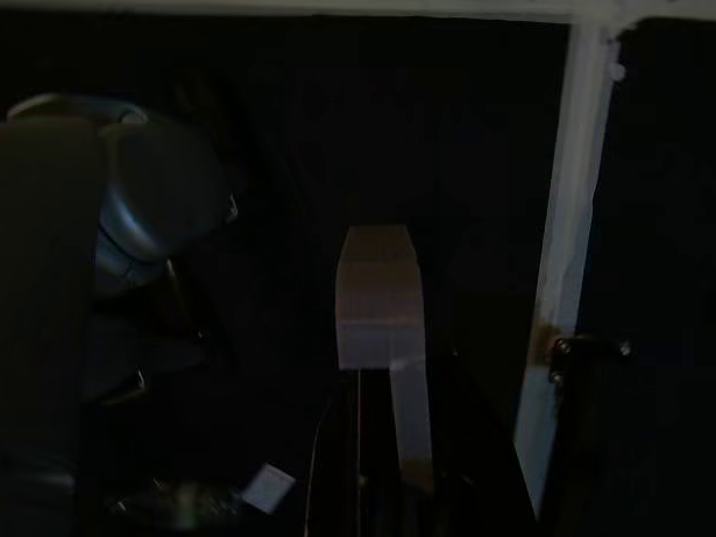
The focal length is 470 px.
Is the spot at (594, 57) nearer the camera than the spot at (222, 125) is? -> Yes.
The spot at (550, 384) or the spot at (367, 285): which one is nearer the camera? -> Of the spot at (550, 384) and the spot at (367, 285), the one in front from the camera's view is the spot at (367, 285).
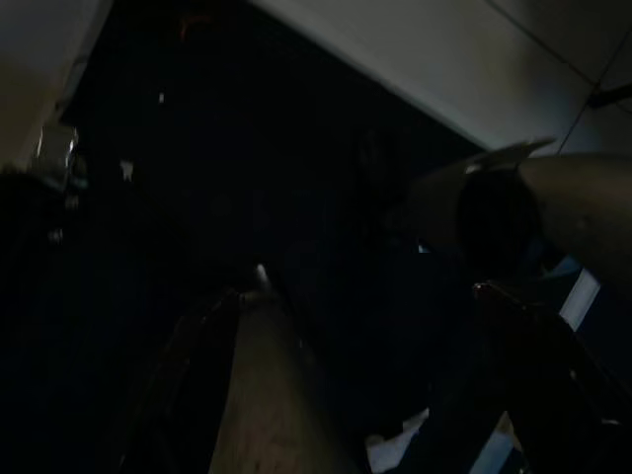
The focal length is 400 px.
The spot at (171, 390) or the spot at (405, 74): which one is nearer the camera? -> Of the spot at (171, 390) and the spot at (405, 74), the one in front from the camera's view is the spot at (171, 390).
